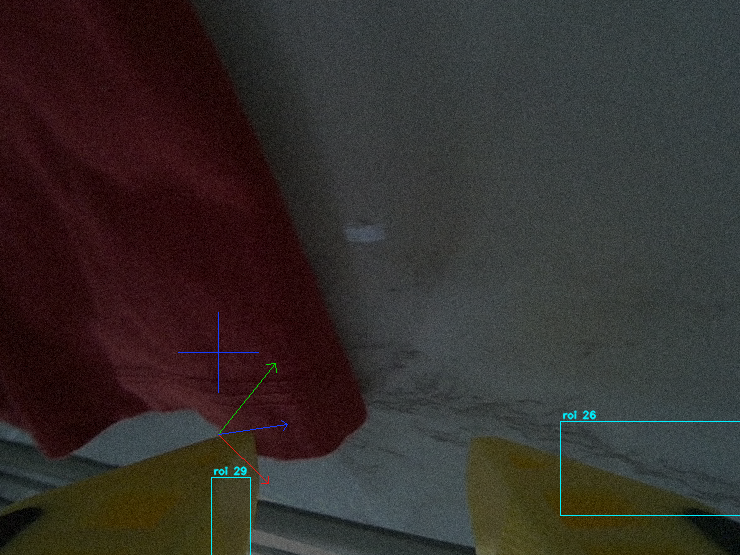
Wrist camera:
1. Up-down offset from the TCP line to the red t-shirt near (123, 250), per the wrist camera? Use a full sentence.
The gripper's vertical error to the red t-shirt near (123, 250), expressed in its own frame, is 27 mm up.
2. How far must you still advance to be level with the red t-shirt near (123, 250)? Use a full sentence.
Along where the gripper points, the separation between its tips and the red t-shirt near (123, 250) is 36 mm.
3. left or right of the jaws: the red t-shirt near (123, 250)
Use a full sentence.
With respect to the fingers, the red t-shirt near (123, 250) is located on the left.
